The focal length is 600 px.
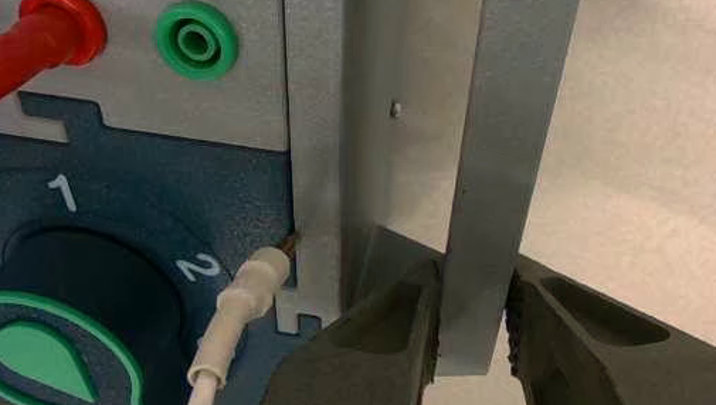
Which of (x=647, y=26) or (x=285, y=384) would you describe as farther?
(x=647, y=26)

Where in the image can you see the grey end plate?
[409,85]

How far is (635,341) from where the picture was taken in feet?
0.284

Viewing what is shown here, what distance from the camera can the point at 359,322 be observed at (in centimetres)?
9.8

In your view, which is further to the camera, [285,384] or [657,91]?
[657,91]

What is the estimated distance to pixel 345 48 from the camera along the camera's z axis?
11.2 cm

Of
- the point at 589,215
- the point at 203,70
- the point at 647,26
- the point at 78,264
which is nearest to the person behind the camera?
the point at 203,70

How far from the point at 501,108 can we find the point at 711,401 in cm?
5.4

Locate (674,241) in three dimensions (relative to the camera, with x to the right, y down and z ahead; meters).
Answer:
(0.117, 0.015, 0.211)

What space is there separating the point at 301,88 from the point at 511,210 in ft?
0.151

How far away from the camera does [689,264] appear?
0.216m

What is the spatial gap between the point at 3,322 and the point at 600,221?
0.181m

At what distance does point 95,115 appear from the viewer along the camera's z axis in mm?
129

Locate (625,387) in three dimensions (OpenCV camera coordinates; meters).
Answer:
(0.034, 0.024, 0.074)

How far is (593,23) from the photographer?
170 millimetres

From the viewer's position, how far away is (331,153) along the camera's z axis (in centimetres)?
12.3

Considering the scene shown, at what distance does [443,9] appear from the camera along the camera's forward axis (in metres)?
0.178

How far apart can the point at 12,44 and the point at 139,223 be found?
0.046 metres
